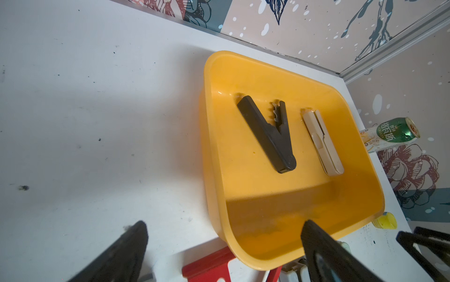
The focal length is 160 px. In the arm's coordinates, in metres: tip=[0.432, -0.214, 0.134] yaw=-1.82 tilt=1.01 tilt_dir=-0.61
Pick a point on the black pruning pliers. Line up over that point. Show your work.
Black pruning pliers: at (272, 136)
Spot straight below the gripper: (177, 223)
Gap right in the image ~ 0.135 m
Gap up in the image ~ 0.120 m
Image right, in the arm's axes = (cos(yaw), sin(yaw)) = (cos(-1.82), sin(-1.82)) = (-0.247, -0.969)
Image up, in the arm's axes = (-sin(yaw), cos(yaw)) = (0.969, -0.247)
Move = gap right * image right + gap up * image up = 0.135 * (-0.247, -0.969) + 0.120 * (0.969, -0.247) = (0.083, -0.160) m
Goal = tip + move = (0.432, -0.214) + (0.083, -0.160) = (0.515, -0.374) m
Length of the move = sqrt(0.083**2 + (-0.160)**2) = 0.180 m
Lined up before the move (within 0.02 m)? 0.180 >= 0.02, so no
